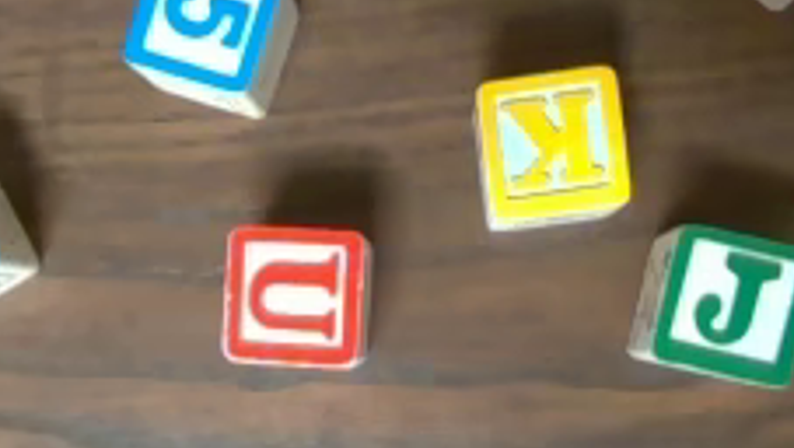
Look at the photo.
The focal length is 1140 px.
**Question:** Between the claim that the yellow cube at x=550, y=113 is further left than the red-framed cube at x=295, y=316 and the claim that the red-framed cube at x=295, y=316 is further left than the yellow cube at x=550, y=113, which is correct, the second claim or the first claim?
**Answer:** The second claim.

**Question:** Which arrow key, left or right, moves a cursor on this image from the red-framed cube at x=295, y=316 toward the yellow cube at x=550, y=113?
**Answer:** Right.

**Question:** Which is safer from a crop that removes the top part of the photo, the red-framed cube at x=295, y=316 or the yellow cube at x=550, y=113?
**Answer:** The red-framed cube.

